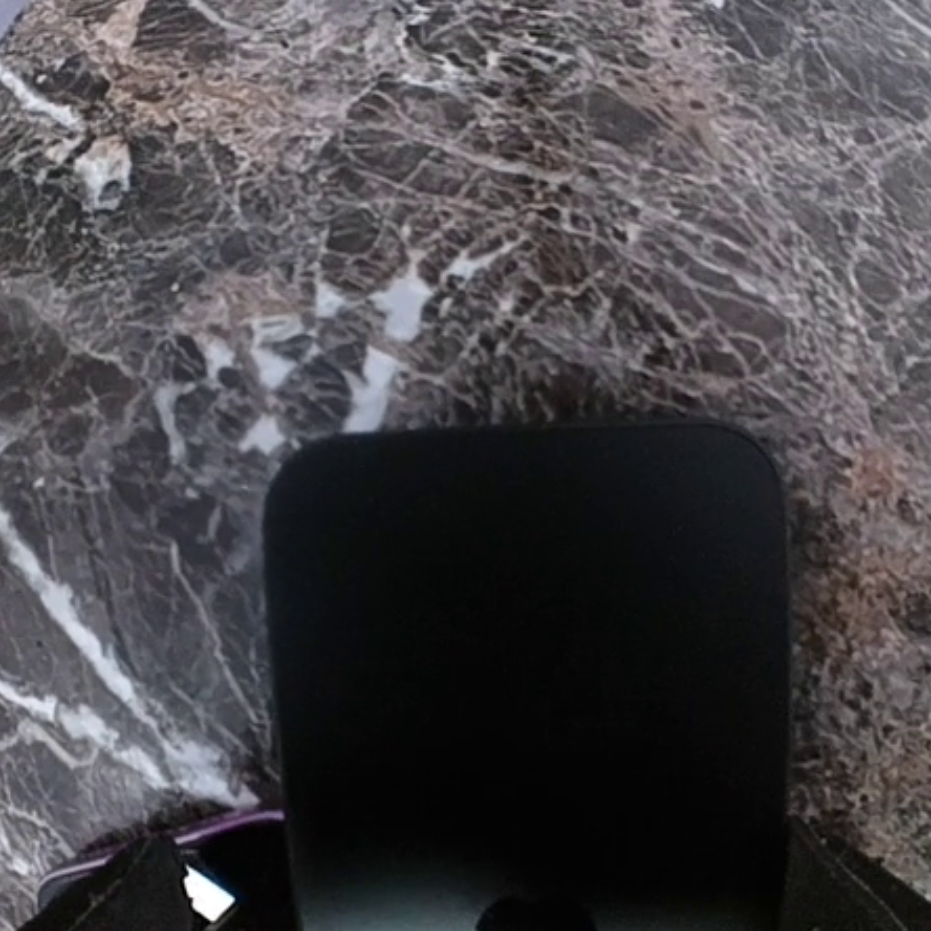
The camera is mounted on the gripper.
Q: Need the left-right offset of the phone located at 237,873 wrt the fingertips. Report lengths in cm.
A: left 3.9 cm
